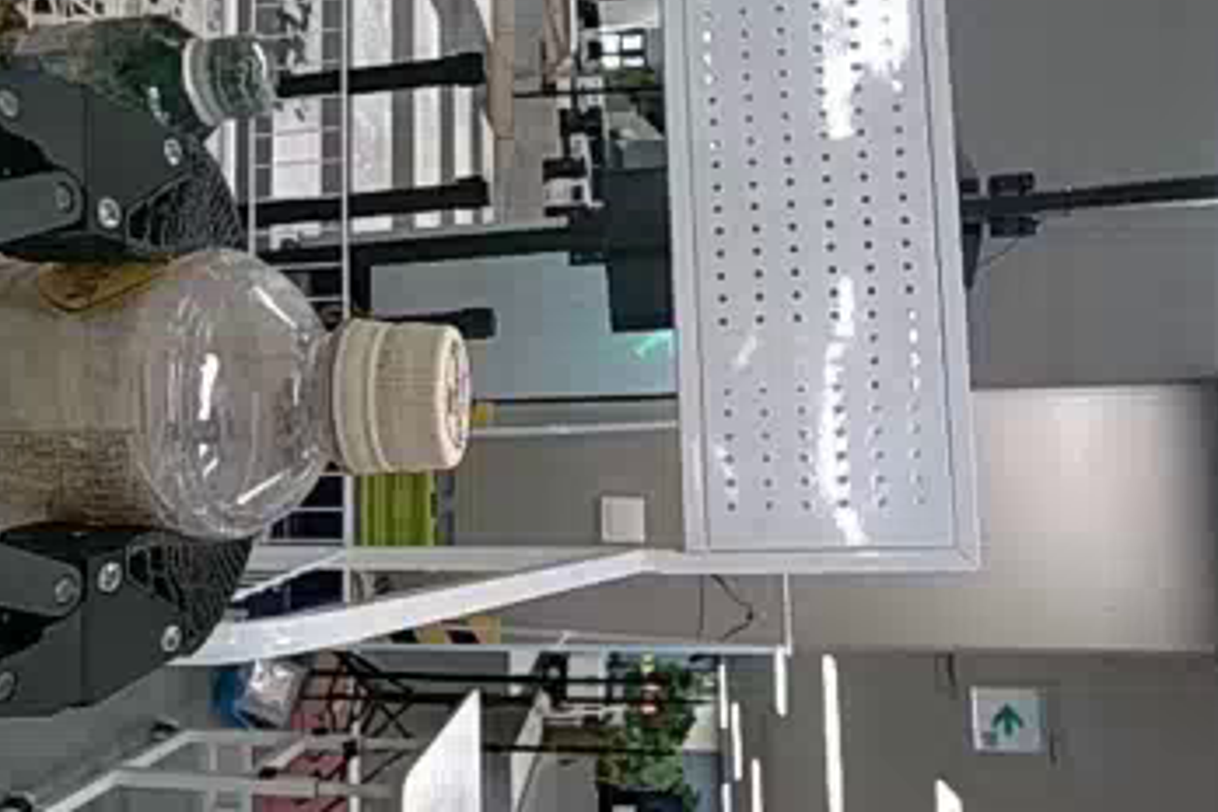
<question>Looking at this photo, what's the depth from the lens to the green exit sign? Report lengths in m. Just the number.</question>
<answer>2.704</answer>
